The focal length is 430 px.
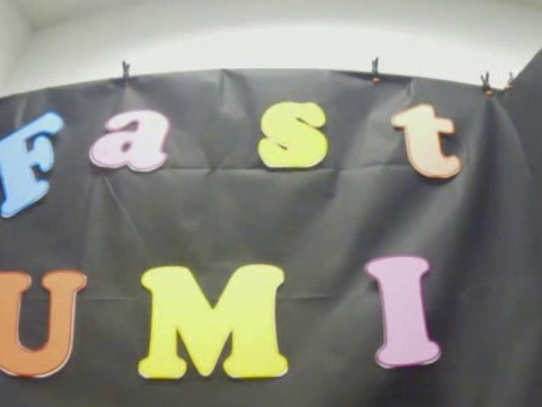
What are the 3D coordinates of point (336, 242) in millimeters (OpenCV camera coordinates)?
(163, 108, 1037)

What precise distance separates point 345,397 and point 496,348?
417mm

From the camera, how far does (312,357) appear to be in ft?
2.973

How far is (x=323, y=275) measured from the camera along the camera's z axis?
0.999 meters

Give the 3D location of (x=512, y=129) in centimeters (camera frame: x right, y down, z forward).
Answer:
(76.3, -31.8, 120.2)

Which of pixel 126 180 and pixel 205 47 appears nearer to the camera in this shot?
pixel 126 180

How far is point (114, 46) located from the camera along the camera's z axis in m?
1.610

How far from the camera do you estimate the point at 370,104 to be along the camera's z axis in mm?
1262

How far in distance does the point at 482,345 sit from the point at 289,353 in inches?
19.40

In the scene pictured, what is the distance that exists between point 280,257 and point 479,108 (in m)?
0.876

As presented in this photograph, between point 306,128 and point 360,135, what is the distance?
156mm

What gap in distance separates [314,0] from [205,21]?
1.632 feet

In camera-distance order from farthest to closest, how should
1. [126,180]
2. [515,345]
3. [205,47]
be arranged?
[205,47], [126,180], [515,345]

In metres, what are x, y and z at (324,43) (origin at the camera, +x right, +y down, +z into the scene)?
(0.188, -0.719, 1.537)

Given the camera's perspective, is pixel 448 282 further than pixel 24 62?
No

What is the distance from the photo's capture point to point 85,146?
1.148 metres

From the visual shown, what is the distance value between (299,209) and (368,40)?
3.180 ft

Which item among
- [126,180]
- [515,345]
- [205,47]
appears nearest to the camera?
[515,345]

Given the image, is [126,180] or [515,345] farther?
[126,180]

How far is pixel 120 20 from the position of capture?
1.702 m

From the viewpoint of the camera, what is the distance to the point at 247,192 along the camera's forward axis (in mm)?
1113

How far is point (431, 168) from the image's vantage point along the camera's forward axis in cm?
113.5

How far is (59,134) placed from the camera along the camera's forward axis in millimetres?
1165
